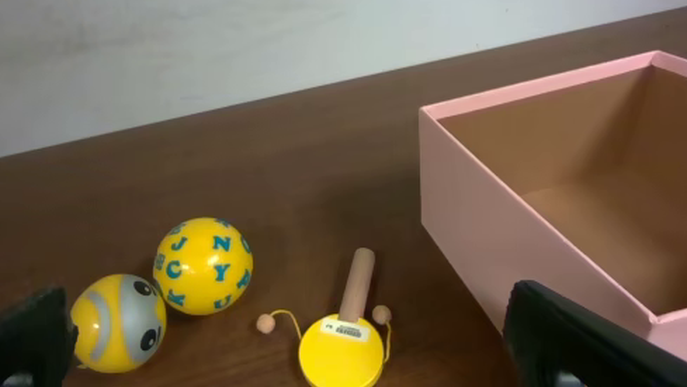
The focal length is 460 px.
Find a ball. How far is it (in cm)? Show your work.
Pixel: (203, 258)
Edges: (153, 266), (252, 266)
Span in pixels = 252 - 153 = 99 px
Physical span ≈ 6.3 cm
Distance = focal length · physical span / span in pixels = 460 · 6.3 / 99 = 29.3 cm
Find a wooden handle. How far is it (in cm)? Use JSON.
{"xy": [363, 263], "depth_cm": 31.3}
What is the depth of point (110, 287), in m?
0.266
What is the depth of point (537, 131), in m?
0.336
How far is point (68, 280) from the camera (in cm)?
36.7
